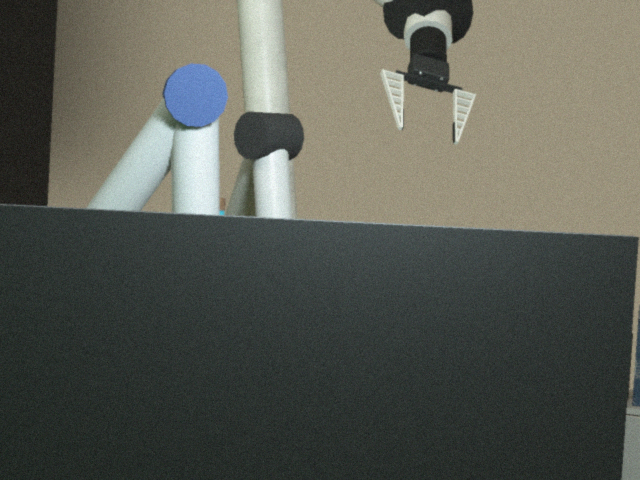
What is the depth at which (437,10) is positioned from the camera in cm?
288.5

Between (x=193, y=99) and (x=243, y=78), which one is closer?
(x=193, y=99)

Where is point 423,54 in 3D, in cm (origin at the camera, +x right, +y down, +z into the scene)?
(15.8, -28.4, 283.3)

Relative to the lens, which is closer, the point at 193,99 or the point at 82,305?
the point at 82,305

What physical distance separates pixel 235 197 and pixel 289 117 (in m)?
0.165

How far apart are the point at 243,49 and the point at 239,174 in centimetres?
33.5

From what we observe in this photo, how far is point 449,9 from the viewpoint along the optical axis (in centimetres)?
290.2

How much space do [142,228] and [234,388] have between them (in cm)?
19.3

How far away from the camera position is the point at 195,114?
247.6cm

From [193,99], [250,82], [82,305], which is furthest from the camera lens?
[250,82]

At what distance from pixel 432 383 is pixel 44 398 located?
0.407 metres

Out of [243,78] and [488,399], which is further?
[243,78]

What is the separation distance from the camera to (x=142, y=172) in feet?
8.287

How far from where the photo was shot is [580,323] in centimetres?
198.4

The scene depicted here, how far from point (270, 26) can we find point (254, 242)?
44.23 inches

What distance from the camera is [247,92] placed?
299.3cm

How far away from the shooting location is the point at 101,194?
8.377 ft

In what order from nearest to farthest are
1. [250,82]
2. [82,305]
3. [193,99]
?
[82,305] < [193,99] < [250,82]

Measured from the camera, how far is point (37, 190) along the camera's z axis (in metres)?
7.790

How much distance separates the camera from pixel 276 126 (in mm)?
2648

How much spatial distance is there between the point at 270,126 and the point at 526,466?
0.822 meters

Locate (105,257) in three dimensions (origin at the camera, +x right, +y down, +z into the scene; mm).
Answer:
(-220, 18, 1899)

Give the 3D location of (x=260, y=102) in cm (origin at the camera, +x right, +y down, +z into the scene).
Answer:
(-9.6, -22.1, 297.8)
